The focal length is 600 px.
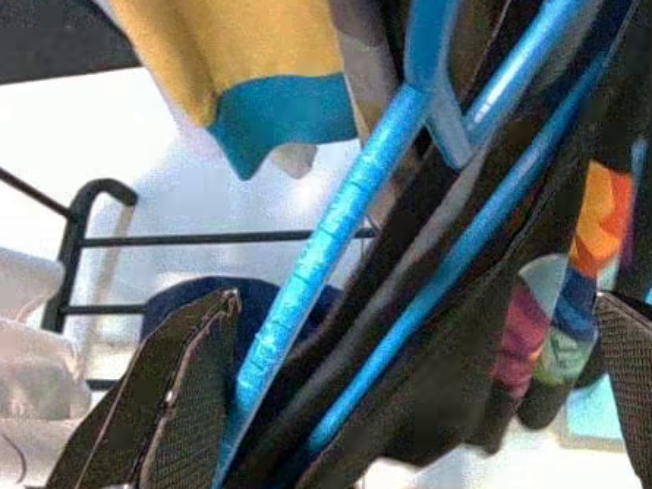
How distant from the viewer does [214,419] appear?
93 millimetres

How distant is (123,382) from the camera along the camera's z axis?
3.19 inches

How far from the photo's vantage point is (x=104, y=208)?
1067 millimetres

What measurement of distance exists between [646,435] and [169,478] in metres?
0.071

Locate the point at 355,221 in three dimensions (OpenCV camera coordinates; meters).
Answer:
(0.005, -0.004, 0.099)

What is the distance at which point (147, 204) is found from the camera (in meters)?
1.046

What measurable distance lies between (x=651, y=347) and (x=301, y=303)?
0.057 m

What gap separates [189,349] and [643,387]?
7.1 centimetres

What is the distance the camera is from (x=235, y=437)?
0.102m

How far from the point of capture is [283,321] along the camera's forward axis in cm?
10.4

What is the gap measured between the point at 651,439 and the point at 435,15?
7.3 centimetres

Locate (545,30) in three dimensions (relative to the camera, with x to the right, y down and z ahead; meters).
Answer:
(0.040, -0.039, 0.104)

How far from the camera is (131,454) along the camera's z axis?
7.1 cm

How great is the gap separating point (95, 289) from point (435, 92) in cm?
97.7

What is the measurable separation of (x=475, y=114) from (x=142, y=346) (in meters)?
0.071

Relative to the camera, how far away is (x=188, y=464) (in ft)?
0.267

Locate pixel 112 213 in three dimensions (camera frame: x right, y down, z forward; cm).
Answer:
(-37.2, -5.7, 106.0)

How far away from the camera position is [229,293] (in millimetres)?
104
